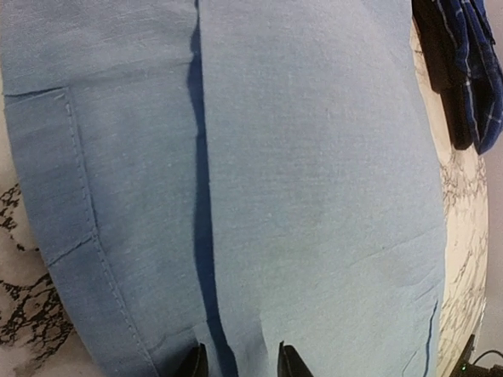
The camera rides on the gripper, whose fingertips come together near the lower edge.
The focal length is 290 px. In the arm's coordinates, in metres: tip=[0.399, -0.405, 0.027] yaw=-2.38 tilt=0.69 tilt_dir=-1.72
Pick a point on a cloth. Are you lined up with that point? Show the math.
Cloth: at (230, 196)
Where the gripper would land if lowered straight down: (232, 351)
Gap right in the picture ≈ -0.003 m
Gap up in the picture ≈ 0.058 m
Picture right, in the arm's axes = (cos(yaw), sin(yaw)) = (cos(-2.38), sin(-2.38)) = (-0.724, -0.690)
Picture up, in the arm's axes = (-sin(yaw), cos(yaw)) = (0.690, -0.724)
Move = gap right × picture right + gap up × picture up = -0.003 × (-0.724, -0.690) + 0.058 × (0.690, -0.724) = (0.042, -0.040) m
Target = tip + move = (0.399, -0.405) + (0.042, -0.040) = (0.441, -0.445) m
Distance to move = √(0.042² + (-0.040)²) = 0.058 m
Lined up (within 0.02 m)? 0.058 ≥ 0.02, so no
